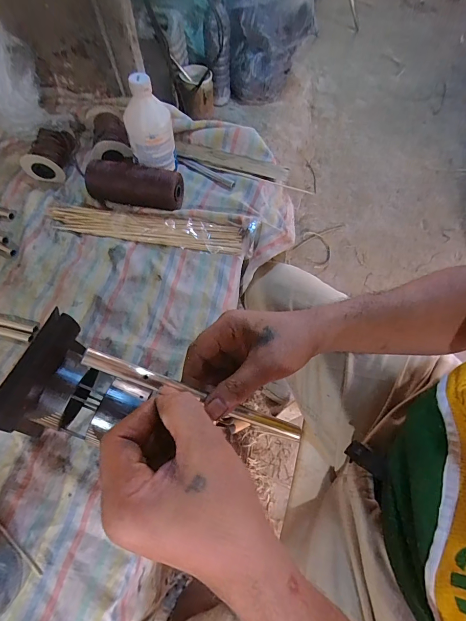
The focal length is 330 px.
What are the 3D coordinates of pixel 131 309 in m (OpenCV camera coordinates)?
(-0.149, -0.001, 0.491)

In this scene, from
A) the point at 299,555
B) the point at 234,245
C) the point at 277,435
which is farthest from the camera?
the point at 277,435

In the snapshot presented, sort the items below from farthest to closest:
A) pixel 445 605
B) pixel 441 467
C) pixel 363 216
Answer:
pixel 363 216
pixel 441 467
pixel 445 605

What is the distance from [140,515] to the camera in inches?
6.64

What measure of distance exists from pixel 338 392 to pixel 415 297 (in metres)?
0.202

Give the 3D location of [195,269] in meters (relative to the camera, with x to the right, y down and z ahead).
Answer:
(-0.058, -0.064, 0.523)

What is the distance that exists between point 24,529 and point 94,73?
683 millimetres

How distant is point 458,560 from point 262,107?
1.149 m

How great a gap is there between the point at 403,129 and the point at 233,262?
3.294ft

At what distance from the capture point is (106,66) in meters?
0.562

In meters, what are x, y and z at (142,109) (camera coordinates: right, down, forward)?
(-0.132, -0.294, 0.488)

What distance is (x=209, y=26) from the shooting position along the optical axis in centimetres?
88.5

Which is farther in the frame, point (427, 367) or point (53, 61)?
point (53, 61)

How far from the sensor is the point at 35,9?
0.513m

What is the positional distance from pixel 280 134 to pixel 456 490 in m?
1.038

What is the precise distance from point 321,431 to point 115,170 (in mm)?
525

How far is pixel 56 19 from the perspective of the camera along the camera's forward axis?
20.44 inches

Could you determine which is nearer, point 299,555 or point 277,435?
point 299,555

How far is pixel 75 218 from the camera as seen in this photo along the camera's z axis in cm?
55.5

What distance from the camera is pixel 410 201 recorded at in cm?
108.6

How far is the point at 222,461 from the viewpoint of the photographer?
0.609 ft

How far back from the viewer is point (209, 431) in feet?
0.636

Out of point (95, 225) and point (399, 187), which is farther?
point (399, 187)
